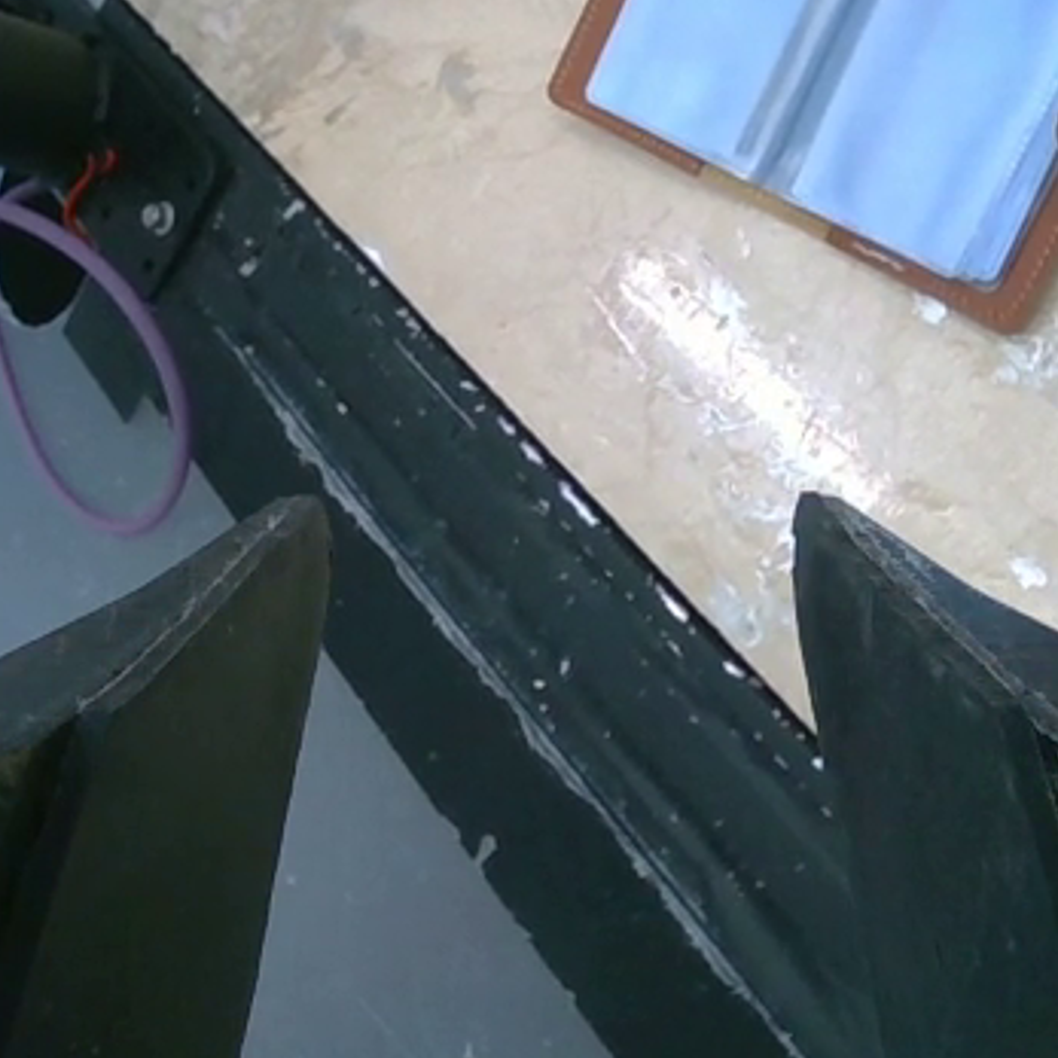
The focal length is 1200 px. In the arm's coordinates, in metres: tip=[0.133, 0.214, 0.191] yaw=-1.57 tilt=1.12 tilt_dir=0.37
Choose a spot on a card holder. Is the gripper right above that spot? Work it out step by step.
Card holder: pixel (894, 32)
Spot straight below the gripper: (997, 525)
Error right in the image ≈ -0.015 m
Error up in the image ≈ 0.123 m
Image right, in the arm's axes = (cos(yaw), sin(yaw)) = (cos(-1.57), sin(-1.57)) = (0.001, -1.000)
Image up, in the arm's axes = (-sin(yaw), cos(yaw)) = (1.000, 0.001)
Move = error right * image right + error up * image up = -0.015 * (0.001, -1.000) + 0.123 * (1.000, 0.001) = (0.123, 0.015) m
New position = tip + move = (0.133, 0.214) + (0.123, 0.015) = (0.256, 0.229) m
Distance to move = sqrt(0.123^2 + 0.015^2) = 0.124 m
Lined up (within 0.02 m)? 0.124 >= 0.02, so no
